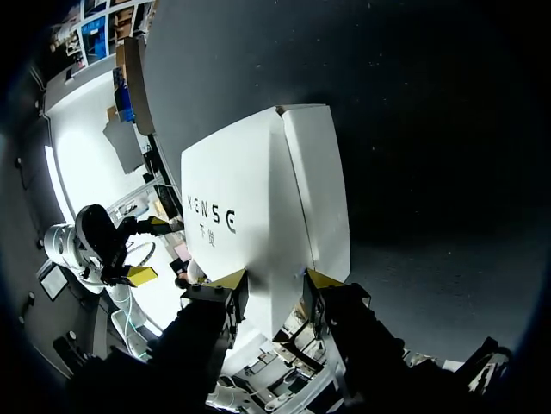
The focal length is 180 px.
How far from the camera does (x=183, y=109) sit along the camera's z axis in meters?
0.243

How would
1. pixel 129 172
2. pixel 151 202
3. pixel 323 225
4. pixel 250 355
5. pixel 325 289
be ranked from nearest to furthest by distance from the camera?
pixel 325 289
pixel 323 225
pixel 129 172
pixel 151 202
pixel 250 355

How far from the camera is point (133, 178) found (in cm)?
242.7

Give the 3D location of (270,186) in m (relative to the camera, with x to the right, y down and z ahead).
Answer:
(-0.003, -0.010, 0.086)

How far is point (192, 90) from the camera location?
0.640 ft

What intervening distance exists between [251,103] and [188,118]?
0.177m

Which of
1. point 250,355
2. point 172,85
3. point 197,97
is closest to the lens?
point 197,97

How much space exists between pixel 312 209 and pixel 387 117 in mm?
64

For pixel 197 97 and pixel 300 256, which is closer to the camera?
pixel 300 256

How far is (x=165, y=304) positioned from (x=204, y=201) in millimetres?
4070

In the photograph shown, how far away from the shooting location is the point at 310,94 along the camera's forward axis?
0.313 feet

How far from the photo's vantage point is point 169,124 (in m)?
0.347

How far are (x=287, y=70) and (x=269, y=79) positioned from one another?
1.8cm

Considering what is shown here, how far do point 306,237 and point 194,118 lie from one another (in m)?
0.242

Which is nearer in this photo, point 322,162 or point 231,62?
point 322,162

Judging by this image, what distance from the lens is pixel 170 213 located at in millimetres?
1266

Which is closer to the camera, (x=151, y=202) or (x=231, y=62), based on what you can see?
(x=231, y=62)

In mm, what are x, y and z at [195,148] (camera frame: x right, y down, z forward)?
(-80, -58, 159)

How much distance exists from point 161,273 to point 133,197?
267.9 cm

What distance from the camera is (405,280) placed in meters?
0.105

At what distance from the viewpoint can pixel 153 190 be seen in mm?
1283

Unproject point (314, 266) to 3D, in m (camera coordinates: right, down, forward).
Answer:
(0.024, 0.039, 0.113)

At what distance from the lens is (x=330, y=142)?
3.77 inches
